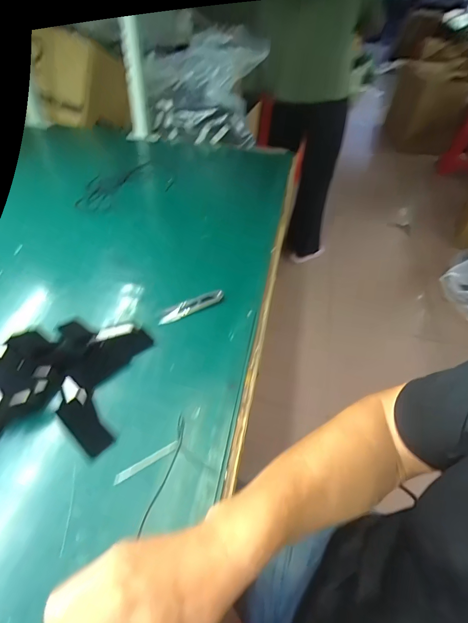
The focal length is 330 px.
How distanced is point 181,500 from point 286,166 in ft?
2.756

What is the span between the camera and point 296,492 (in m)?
0.275

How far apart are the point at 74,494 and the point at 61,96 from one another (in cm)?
107.1

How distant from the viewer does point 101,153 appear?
86.4cm

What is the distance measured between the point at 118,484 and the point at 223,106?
909 mm

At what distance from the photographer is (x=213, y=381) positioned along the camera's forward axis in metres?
0.413

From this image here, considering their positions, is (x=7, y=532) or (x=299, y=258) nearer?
(x=7, y=532)

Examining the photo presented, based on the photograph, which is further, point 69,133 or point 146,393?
point 69,133

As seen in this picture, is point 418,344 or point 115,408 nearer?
point 115,408

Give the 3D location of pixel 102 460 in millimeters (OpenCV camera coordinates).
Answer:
(-138, 156, 349)

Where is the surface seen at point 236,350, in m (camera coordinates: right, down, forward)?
(0.004, 0.053, 0.459)

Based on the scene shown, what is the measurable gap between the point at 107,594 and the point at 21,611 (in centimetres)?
12.7

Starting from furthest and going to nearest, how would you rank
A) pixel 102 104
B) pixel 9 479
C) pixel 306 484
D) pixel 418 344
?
pixel 418 344 > pixel 102 104 > pixel 9 479 > pixel 306 484

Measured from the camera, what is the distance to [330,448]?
31.0 centimetres

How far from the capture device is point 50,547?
0.297 meters

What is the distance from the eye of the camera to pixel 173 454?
1.168ft

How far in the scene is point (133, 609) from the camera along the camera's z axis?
0.202 metres

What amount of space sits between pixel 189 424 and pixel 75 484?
4.92 inches

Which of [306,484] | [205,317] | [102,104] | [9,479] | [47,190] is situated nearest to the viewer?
[306,484]

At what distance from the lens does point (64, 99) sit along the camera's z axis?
96.4cm

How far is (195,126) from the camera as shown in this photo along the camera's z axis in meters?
0.896

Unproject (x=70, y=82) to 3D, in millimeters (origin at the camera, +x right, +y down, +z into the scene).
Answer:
(-458, -641, 936)

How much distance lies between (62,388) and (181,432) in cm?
15.3
